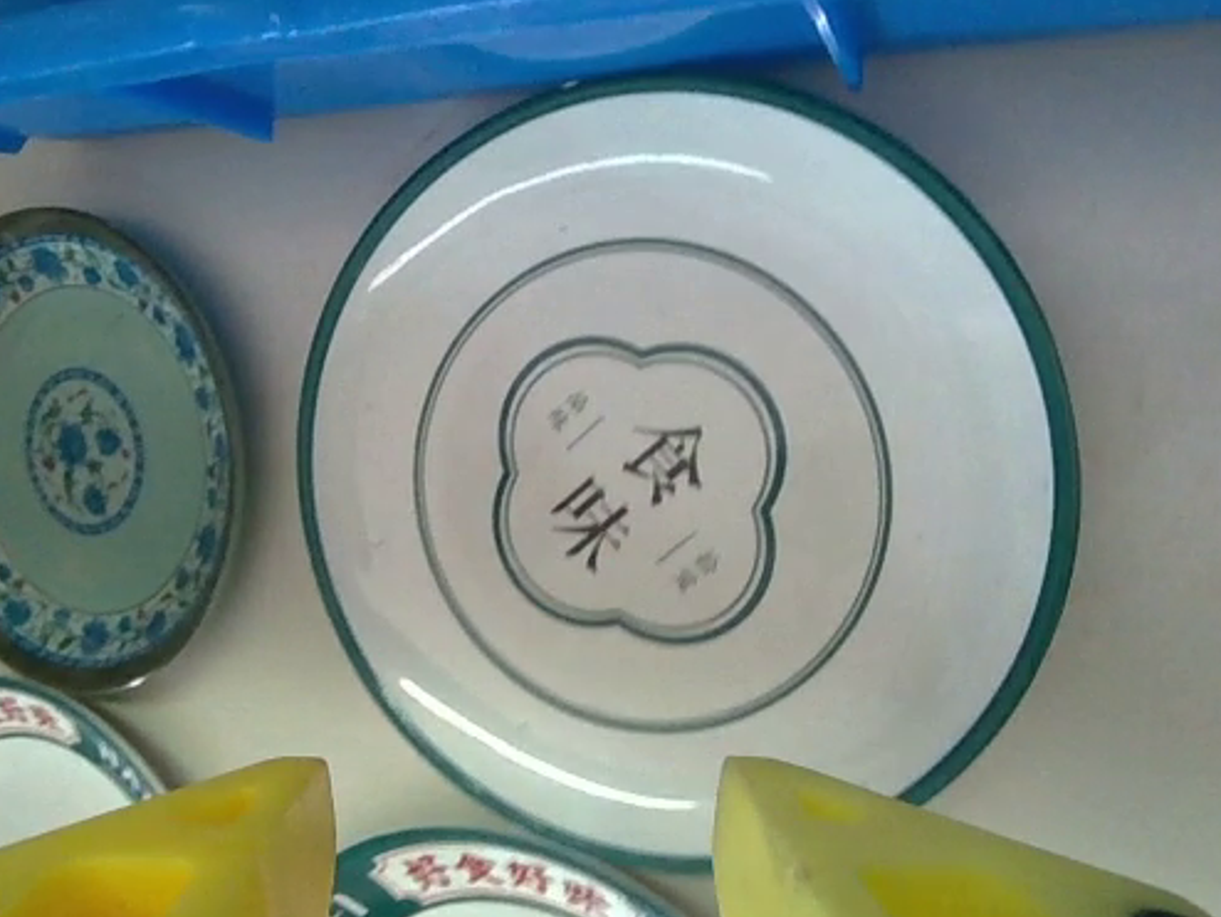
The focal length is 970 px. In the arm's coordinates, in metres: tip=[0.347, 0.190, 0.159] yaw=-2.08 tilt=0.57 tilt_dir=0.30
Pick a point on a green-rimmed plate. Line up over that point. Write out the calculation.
Green-rimmed plate: at (690, 453)
Spot straight below the gripper: (782, 559)
Offset right in the picture ≈ -0.021 m
Offset up in the picture ≈ 0.024 m
Picture right, in the arm's axes = (cos(yaw), sin(yaw)) = (cos(-2.08), sin(-2.08)) = (-0.487, -0.873)
Picture up, in the arm's axes = (-sin(yaw), cos(yaw)) = (0.873, -0.487)
Move = offset right × picture right + offset up × picture up = -0.021 × (-0.487, -0.873) + 0.024 × (0.873, -0.487) = (0.031, 0.007) m
New position = tip + move = (0.347, 0.190) + (0.031, 0.007) = (0.378, 0.197) m
Length of the move = √(0.031² + 0.007²) = 0.032 m
Lined up to begin with (within 0.02 m)? 0.032 ≥ 0.02, so no
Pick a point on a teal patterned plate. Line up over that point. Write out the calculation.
Teal patterned plate: at (67, 436)
Spot straight below the gripper: (782, 559)
Offset right in the picture ≈ -0.229 m
Offset up in the picture ≈ 0.021 m
Picture right, in the arm's axes = (cos(yaw), sin(yaw)) = (cos(-2.08), sin(-2.08)) = (-0.487, -0.873)
Picture up, in the arm's axes = (-sin(yaw), cos(yaw)) = (0.873, -0.487)
Move = offset right × picture right + offset up × picture up = -0.229 × (-0.487, -0.873) + 0.021 × (0.873, -0.487) = (0.130, 0.190) m
New position = tip + move = (0.347, 0.190) + (0.130, 0.190) = (0.477, 0.380) m
Length of the move = √(0.130² + 0.190²) = 0.230 m
Lined up to begin with (within 0.02 m)? 0.230 ≥ 0.02, so no
